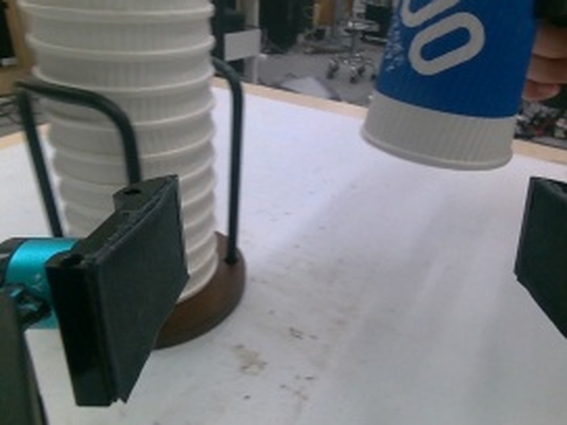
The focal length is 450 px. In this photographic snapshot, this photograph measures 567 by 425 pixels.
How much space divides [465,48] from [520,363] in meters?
0.17

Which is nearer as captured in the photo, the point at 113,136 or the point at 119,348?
the point at 119,348

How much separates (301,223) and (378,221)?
0.203 feet

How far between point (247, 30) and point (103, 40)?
107.42 inches

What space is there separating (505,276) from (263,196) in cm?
19.5

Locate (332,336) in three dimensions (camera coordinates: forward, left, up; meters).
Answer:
(0.248, -0.027, -0.068)

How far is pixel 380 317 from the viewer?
0.26 metres

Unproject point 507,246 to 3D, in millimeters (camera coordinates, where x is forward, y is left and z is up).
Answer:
(334, -170, -26)

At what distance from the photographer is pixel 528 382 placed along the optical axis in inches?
8.90

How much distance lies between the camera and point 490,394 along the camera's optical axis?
21.9 centimetres

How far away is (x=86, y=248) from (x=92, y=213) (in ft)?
0.51

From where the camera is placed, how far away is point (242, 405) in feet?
0.69

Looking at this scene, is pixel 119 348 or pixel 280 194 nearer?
pixel 119 348

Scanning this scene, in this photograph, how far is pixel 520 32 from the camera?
0.573 feet

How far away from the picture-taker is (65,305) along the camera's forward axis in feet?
0.23

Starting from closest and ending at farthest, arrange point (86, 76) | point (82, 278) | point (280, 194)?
point (82, 278), point (86, 76), point (280, 194)

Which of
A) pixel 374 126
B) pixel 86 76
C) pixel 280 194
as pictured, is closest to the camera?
pixel 86 76

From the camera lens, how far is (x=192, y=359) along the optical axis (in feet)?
0.76

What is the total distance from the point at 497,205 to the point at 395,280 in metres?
0.16

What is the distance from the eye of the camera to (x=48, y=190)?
0.23 metres

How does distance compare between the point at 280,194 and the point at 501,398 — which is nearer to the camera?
the point at 501,398

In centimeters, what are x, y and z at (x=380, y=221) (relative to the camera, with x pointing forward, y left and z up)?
(35.6, -7.7, -0.7)

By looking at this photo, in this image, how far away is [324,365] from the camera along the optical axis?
0.756 feet
